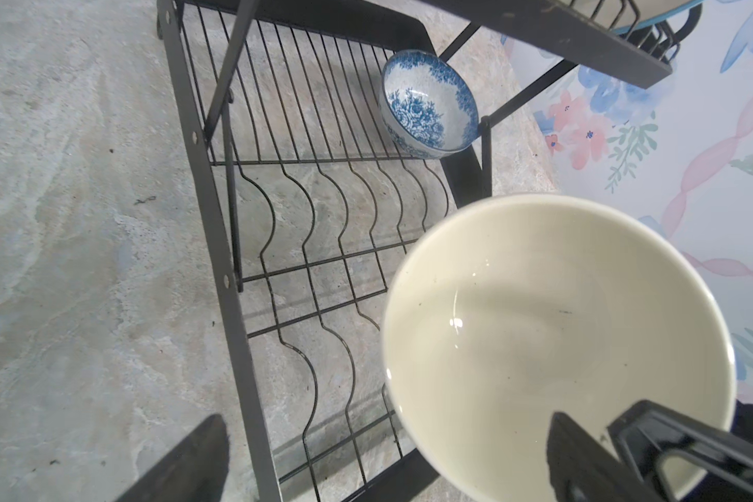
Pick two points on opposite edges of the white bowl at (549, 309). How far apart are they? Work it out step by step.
Actual size ≈ 11.8 cm
Edge pixels: (406, 428), (688, 264)
Size in the image = √((688 - 406)² + (428 - 264)²) = 326 px
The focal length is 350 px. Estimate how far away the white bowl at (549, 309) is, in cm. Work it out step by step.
Distance from the camera = focal length · actual size / size in the image = 350 · 11.8 / 326 = 12.7 cm
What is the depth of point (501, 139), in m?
0.58
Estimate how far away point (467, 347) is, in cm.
15.8
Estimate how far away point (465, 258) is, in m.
0.14
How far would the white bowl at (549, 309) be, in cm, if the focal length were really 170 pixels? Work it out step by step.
Distance from the camera = focal length · actual size / size in the image = 170 · 11.8 / 326 = 6.2 cm
